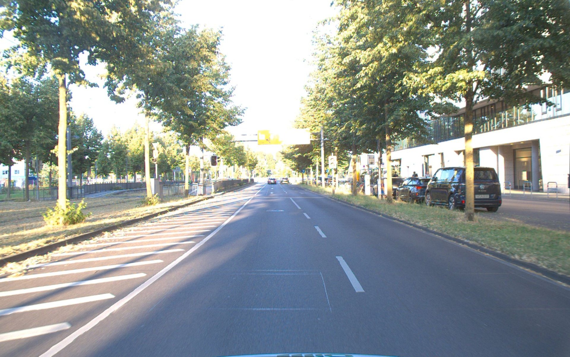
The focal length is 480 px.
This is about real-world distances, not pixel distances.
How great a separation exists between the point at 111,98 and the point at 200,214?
6.16 m

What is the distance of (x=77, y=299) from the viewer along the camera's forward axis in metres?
6.00

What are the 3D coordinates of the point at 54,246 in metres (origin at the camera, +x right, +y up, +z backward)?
(-4.99, -1.42, -10.16)

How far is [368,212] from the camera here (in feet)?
66.8

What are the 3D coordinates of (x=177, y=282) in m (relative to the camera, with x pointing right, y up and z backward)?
(-1.63, -1.48, -7.01)

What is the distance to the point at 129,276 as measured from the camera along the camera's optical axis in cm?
733

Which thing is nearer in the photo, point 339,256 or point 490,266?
point 490,266

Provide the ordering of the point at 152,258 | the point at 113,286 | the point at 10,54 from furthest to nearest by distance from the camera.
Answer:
1. the point at 10,54
2. the point at 152,258
3. the point at 113,286

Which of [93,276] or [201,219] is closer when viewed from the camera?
[93,276]

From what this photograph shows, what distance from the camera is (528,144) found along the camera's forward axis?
39505mm

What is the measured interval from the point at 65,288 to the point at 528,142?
40282mm

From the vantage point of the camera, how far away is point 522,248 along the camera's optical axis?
29.1ft

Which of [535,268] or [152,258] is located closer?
[535,268]

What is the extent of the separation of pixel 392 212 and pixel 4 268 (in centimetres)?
1357

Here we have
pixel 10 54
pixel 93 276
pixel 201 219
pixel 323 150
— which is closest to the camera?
pixel 93 276

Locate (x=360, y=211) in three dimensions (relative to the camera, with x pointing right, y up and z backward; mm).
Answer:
(3172, -1511, -21466)

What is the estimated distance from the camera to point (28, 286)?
6.80 m

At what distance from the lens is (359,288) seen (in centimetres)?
656

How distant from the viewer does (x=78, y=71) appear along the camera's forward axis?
38.9 ft

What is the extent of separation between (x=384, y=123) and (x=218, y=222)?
34.3 feet

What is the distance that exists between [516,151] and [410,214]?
30.3m

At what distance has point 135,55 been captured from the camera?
1601 centimetres

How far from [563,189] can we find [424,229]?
885 inches
